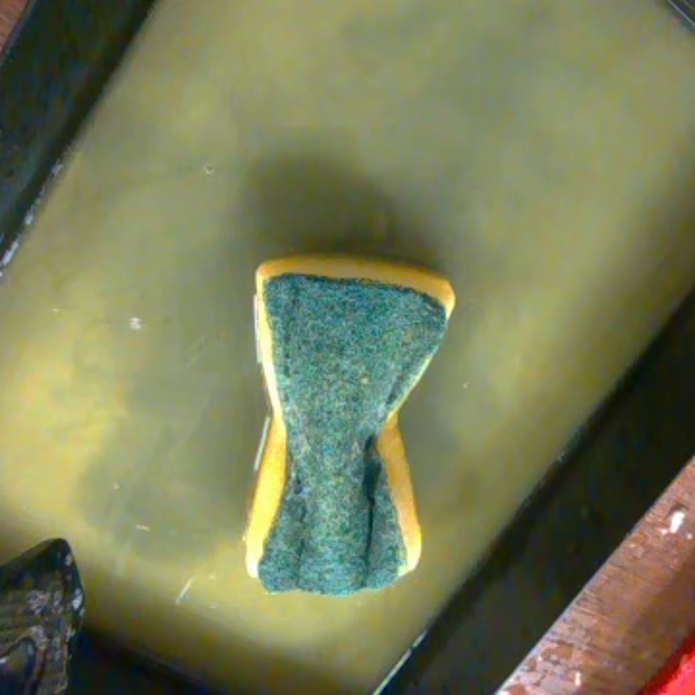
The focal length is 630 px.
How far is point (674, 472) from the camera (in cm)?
16.5
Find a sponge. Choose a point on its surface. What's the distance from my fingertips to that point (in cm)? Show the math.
Where the fingertips would meet: at (387, 571), depth ≈ 9.5 cm
Sponge: at (350, 311), depth ≈ 16.1 cm
Ahead = object depth - fingertip depth = 16.1 - 9.5 = 6.6 cm
Right of the fingertips ≈ -1.0 cm
Down from the fingertips ≈ -4.3 cm
Distance = sqrt(ahead^2 + right^2 + down^2) = sqrt(6.6^2 + (-1.0)^2 + (-4.3)^2) = 7.9 cm
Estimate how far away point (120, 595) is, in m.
0.20
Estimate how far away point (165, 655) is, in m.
0.21
